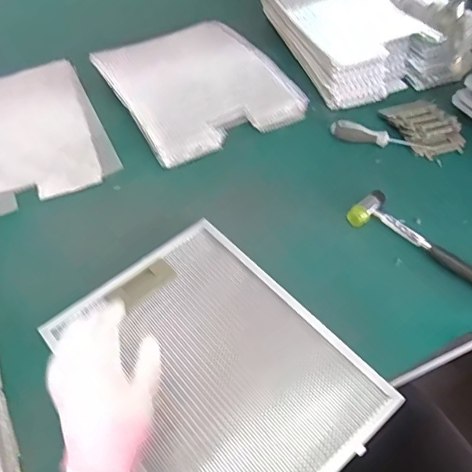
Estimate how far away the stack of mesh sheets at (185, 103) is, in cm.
85.7
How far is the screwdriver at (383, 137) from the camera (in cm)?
76.6
